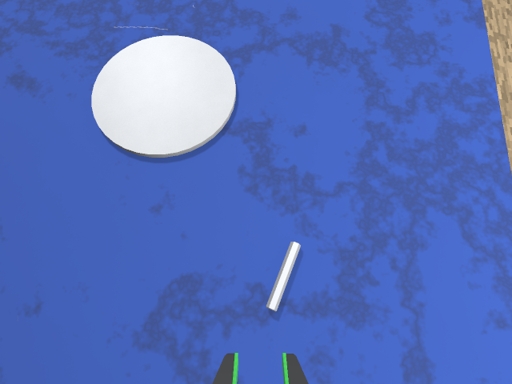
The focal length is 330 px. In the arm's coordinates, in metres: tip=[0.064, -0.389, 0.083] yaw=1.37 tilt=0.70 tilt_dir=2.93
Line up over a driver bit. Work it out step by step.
Driver bit: at (283, 276)
Spot straight below the gripper: (259, 344)
Offset right in the picture: about 0.013 m
Offset up in the picture: about 0.033 m
Picture right, in the arm's axes = (cos(yaw), sin(yaw)) = (cos(1.37), sin(1.37)) = (0.199, 0.980)
Picture up, in the arm's axes = (-sin(yaw), cos(yaw)) = (-0.980, 0.199)
Move = offset right * picture right + offset up * picture up = 0.013 * (0.199, 0.980) + 0.033 * (-0.980, 0.199) = (-0.030, 0.019) m
Target = tip + move = (0.064, -0.389) + (-0.030, 0.019) = (0.034, -0.370) m
Length of the move = sqrt((-0.030)^2 + 0.019^2) = 0.036 m
Lined up already (within 0.02 m)? 0.036 >= 0.02, so no
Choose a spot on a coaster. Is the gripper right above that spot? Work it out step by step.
Coaster: at (164, 96)
Spot straight below the gripper: (259, 344)
Offset right in the picture: about -0.062 m
Offset up in the picture: about 0.151 m
Picture right, in the arm's axes = (cos(yaw), sin(yaw)) = (cos(1.37), sin(1.37)) = (0.199, 0.980)
Picture up, in the arm's axes = (-sin(yaw), cos(yaw)) = (-0.980, 0.199)
Move = offset right * picture right + offset up * picture up = -0.062 * (0.199, 0.980) + 0.151 * (-0.980, 0.199) = (-0.160, -0.031) m
Target = tip + move = (0.064, -0.389) + (-0.160, -0.031) = (-0.096, -0.420) m
Length of the move = sqrt((-0.160)^2 + (-0.031)^2) = 0.163 m
Lined up (within 0.02 m)? 0.163 >= 0.02, so no
